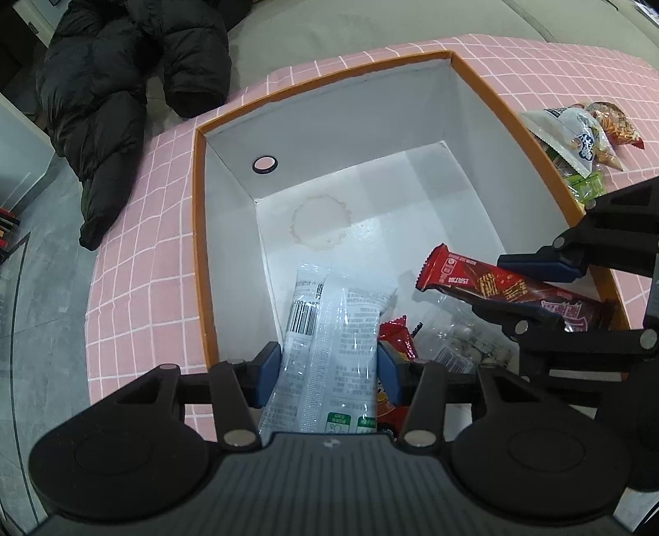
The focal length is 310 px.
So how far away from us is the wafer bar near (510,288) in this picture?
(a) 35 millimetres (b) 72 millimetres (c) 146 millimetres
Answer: c
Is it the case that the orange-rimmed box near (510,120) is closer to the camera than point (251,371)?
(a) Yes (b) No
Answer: b
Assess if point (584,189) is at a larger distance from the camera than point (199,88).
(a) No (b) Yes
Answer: a
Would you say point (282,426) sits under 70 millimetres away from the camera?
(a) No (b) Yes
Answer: a
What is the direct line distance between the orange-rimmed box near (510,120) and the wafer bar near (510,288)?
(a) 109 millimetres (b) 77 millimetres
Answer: a
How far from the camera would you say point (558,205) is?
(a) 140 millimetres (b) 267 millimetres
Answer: a
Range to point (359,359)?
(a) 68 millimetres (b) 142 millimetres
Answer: b
